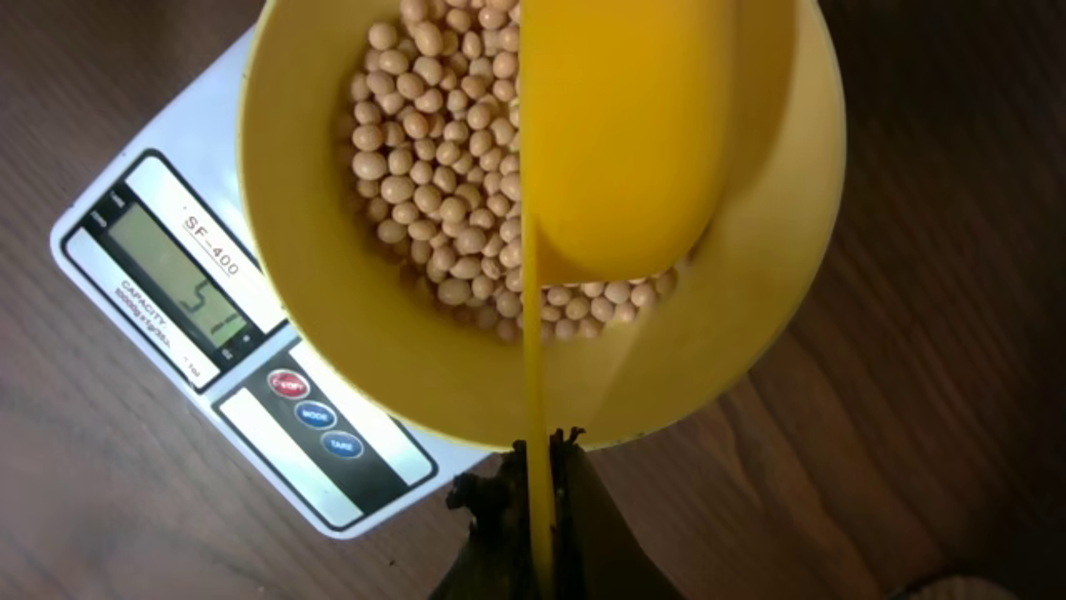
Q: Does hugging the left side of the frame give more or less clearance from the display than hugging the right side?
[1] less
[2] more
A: 1
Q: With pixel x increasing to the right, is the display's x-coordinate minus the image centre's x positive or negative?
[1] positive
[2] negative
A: 2
